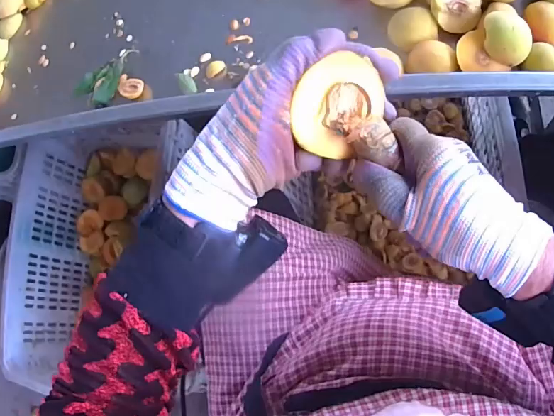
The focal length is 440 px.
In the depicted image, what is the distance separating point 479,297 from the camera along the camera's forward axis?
280 mm

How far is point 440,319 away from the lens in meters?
0.348

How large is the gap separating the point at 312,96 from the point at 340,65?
0.027 m

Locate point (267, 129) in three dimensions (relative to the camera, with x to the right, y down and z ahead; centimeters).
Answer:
(-0.6, -4.6, 25.5)

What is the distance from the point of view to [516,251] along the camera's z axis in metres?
0.221

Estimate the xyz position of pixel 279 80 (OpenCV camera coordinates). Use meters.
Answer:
(0.001, -0.074, 0.247)

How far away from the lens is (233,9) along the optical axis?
53.9 cm

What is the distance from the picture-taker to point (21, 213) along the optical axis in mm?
765

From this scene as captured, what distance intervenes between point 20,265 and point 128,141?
1.101 feet

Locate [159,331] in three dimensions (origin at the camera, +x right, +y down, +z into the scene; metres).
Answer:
(-0.076, 0.079, 0.266)

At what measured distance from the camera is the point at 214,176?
0.866 ft

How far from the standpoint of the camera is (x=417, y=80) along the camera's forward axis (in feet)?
1.302

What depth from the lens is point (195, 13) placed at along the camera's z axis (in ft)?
1.841

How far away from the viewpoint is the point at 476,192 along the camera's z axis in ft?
0.774
